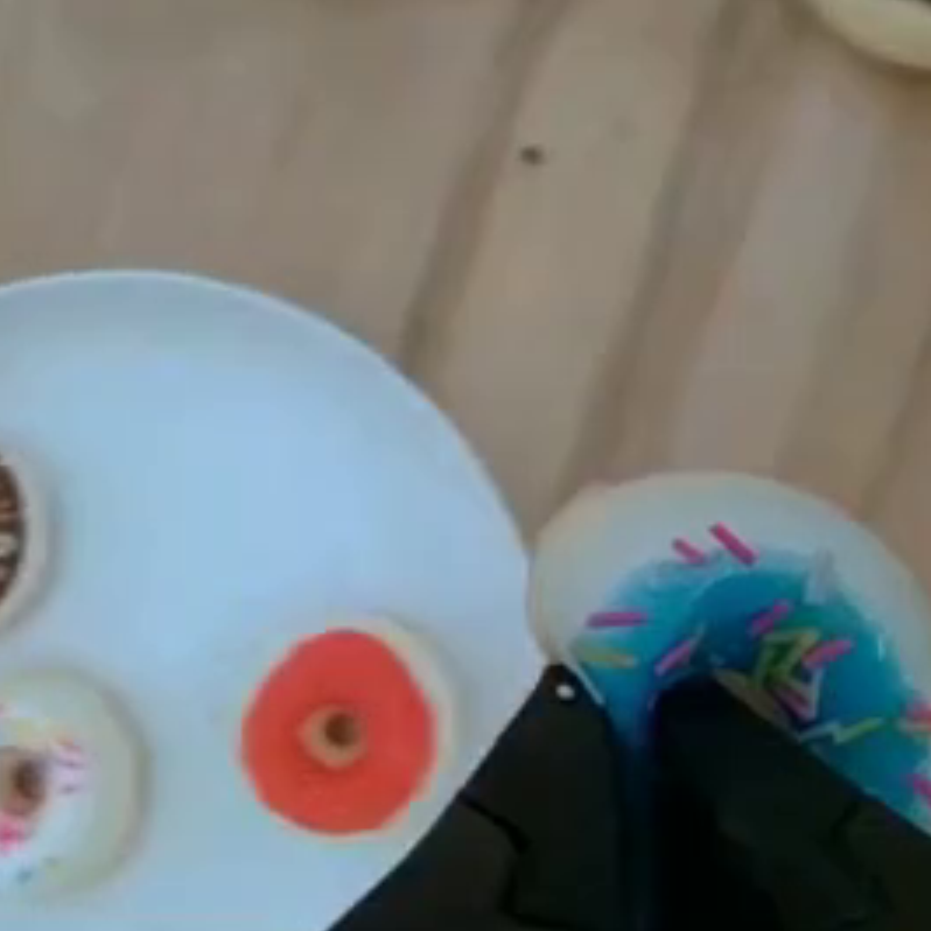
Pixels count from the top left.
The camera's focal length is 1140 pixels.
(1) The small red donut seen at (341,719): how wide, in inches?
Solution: 1.7 in
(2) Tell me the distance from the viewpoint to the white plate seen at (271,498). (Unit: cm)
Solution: 26.6 cm
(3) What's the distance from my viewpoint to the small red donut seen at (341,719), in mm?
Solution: 245 mm
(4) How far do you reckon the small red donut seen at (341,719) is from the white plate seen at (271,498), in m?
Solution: 0.055 m
